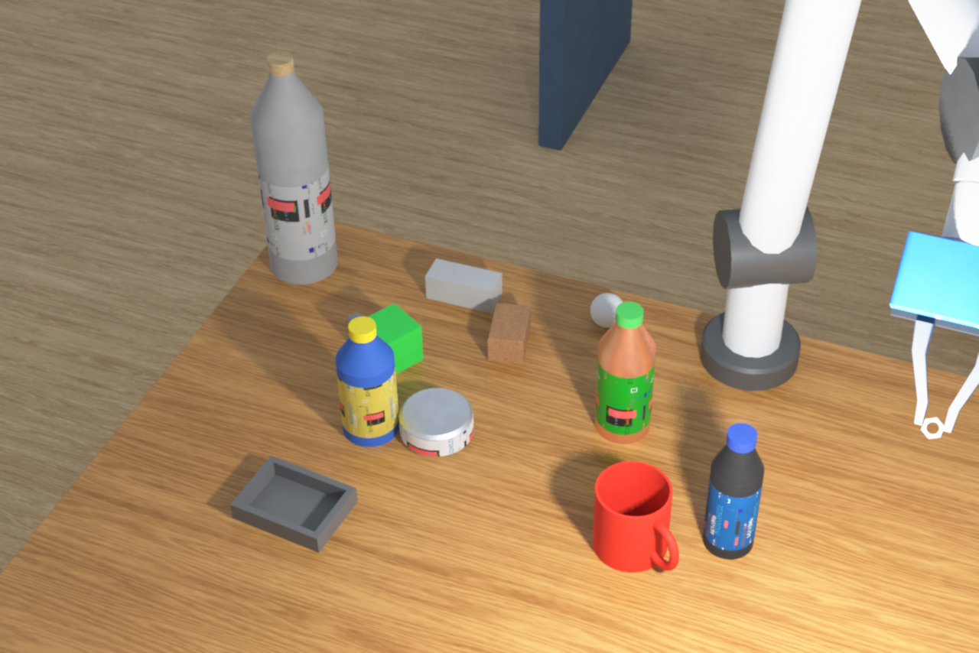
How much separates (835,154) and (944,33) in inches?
83.90

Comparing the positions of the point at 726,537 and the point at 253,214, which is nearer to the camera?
the point at 726,537

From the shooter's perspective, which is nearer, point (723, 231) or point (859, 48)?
point (723, 231)

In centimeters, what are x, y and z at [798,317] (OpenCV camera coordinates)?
(59.0, -1.7, 297.8)

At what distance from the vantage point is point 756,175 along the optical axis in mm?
1657

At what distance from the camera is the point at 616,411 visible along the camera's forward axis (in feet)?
5.769

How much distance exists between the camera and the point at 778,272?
5.729 ft

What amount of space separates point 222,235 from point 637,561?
5.754ft

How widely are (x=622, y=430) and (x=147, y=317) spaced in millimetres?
1475

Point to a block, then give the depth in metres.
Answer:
(463, 285), 1.949 metres

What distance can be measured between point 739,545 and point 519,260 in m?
1.527

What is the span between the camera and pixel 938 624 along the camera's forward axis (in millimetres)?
1595

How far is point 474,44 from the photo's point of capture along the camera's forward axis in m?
3.725

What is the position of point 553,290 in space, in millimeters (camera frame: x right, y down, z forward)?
(82, -45, 1994)

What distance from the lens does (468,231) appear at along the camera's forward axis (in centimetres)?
318.9

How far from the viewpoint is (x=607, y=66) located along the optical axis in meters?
3.582

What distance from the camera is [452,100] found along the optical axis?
3.548 m

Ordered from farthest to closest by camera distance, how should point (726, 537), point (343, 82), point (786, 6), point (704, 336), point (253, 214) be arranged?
point (343, 82) > point (253, 214) > point (704, 336) > point (726, 537) > point (786, 6)
